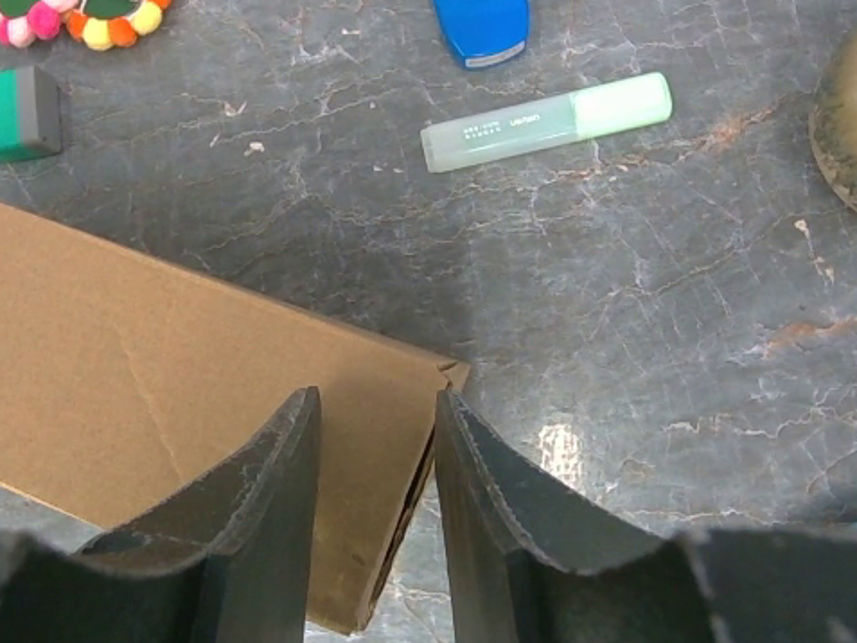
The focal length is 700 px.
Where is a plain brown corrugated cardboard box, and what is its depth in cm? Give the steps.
Pixel: (85, 374)
Edges: (54, 504), (141, 255)
Apparent span = √((141 - 54)² + (504 - 255)²) = 264 px
Actual span ≈ 6.6 cm
Distance = focal length · actual span / apparent span = 700 · 6.6 / 264 = 17.5 cm
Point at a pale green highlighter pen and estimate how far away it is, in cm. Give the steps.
Pixel: (635, 101)
Edges: (424, 152), (669, 94)
Apparent span = √((669 - 424)² + (152 - 94)²) = 252 px
Actual span ≈ 11.5 cm
Distance = focal length · actual span / apparent span = 700 · 11.5 / 252 = 31.9 cm
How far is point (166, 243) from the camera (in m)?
0.364
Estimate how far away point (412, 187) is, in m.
0.350
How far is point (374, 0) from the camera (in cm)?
36.1
